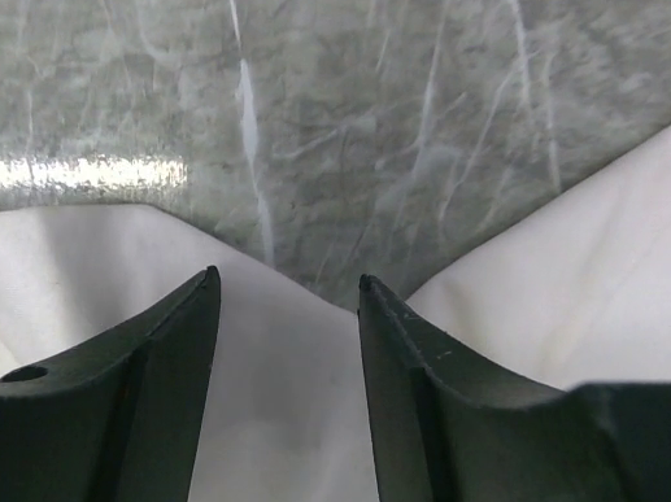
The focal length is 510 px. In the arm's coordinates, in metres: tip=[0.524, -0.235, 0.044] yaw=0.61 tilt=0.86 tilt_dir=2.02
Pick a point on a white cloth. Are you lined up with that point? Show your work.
White cloth: at (602, 287)
Going straight down, the gripper lands at: (278, 274)
Gap right in the image ≈ 0.124 m
Gap up in the image ≈ -0.006 m
Image right, in the arm's axes = (cos(yaw), sin(yaw)) = (cos(0.61), sin(0.61)) = (0.820, 0.573)
Image up, in the arm's axes = (-sin(yaw), cos(yaw)) = (-0.573, 0.820)
Move = gap right * image right + gap up * image up = 0.124 * (0.820, 0.573) + (-0.006) * (-0.573, 0.820) = (0.105, 0.066) m
New position = tip + move = (0.524, -0.235) + (0.105, 0.066) = (0.629, -0.169) m
Distance to move = sqrt(0.105^2 + 0.066^2) = 0.124 m
Lined up (within 0.02 m)? 0.124 >= 0.02, so no
